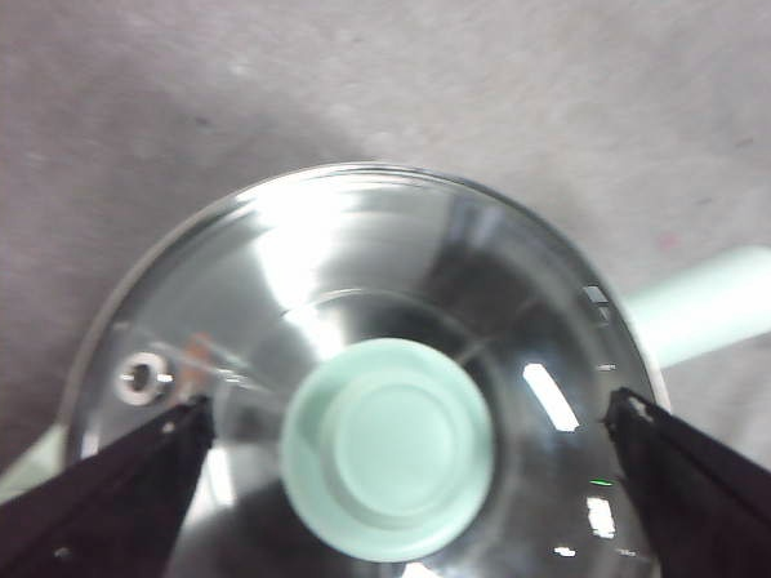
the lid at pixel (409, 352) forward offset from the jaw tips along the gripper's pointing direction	0.3 inches
